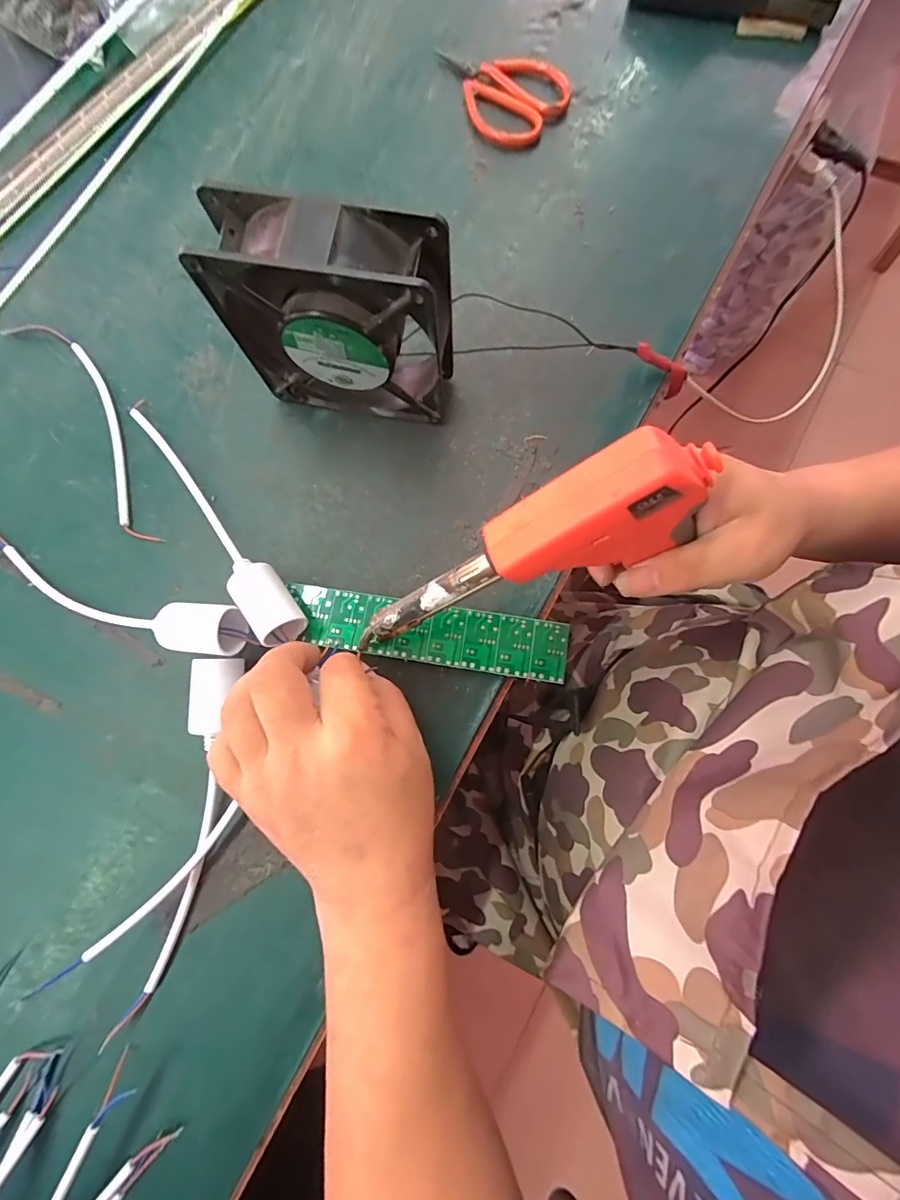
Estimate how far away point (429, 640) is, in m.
0.28
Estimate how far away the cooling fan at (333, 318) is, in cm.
26.7
